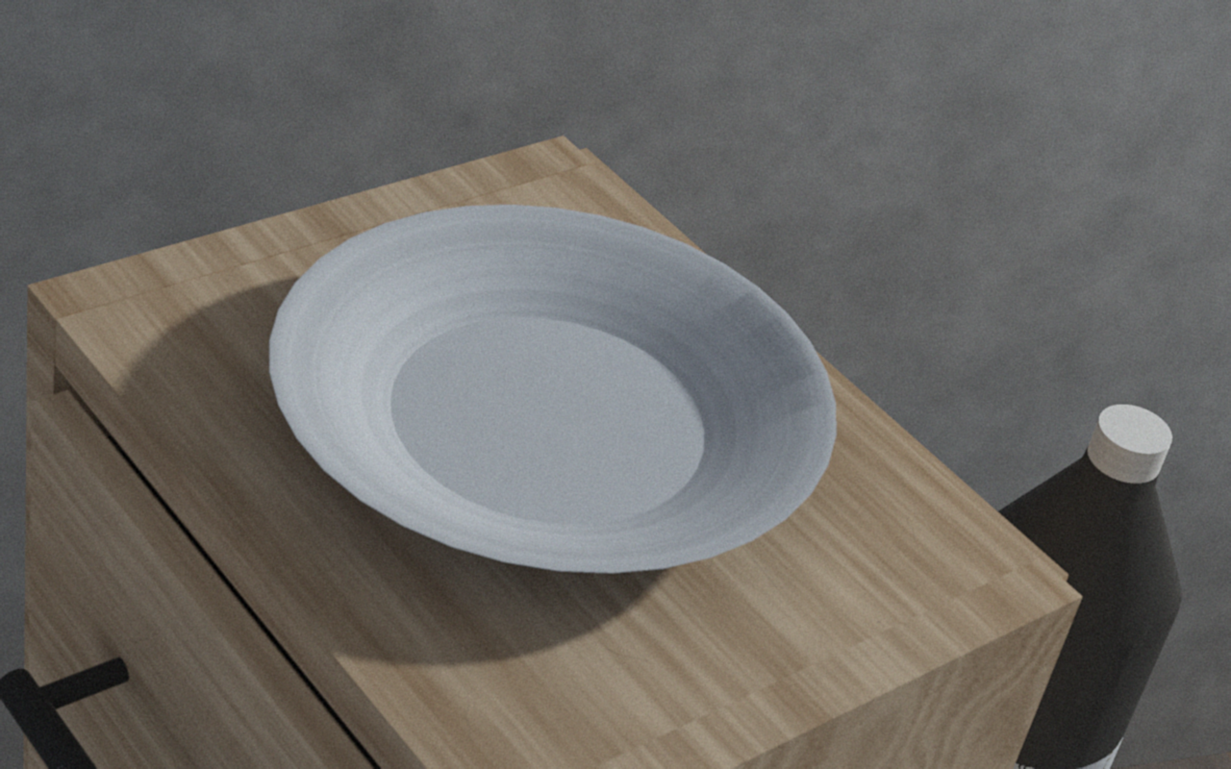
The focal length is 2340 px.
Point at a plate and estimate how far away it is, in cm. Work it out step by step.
Location: (552, 388)
Edge pixels: (270, 341), (835, 435)
Apparent size = √((835 - 270)² + (435 - 341)²) = 573 px
Physical size ≈ 16.3 cm
Distance from the camera = focal length · physical size / apparent size = 2340 · 16.3 / 573 = 66.6 cm
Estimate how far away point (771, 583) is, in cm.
64.9
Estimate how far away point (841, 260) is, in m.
1.31
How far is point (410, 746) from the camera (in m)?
0.58
